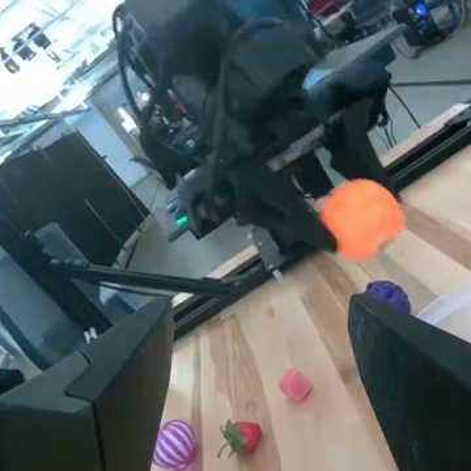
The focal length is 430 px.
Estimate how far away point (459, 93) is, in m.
3.201
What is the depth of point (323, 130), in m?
0.323
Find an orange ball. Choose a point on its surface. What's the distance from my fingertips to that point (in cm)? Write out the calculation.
Where the fingertips would meet: pixel (262, 310), depth ≈ 10.9 cm
Orange ball: pixel (364, 220), depth ≈ 26.9 cm
Ahead = object depth - fingertip depth = 26.9 - 10.9 = 16.0 cm
Right of the fingertips ≈ 8.0 cm
Down from the fingertips ≈ -3.0 cm
Distance = √(ahead² + right² + down²) = √(16.0² + 8.0² + (-3.0)²) = 18.1 cm
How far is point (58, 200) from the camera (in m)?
4.308
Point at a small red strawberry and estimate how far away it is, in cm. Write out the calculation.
Position in the image: (241, 432)
Edges: (225, 438), (259, 440)
Size in the image = √((259 - 225)² + (440 - 438)²) = 34 px
Actual size ≈ 3.5 cm
Depth = focal length · actual size / size in the image = 430 · 3.5 / 34 = 44.3 cm
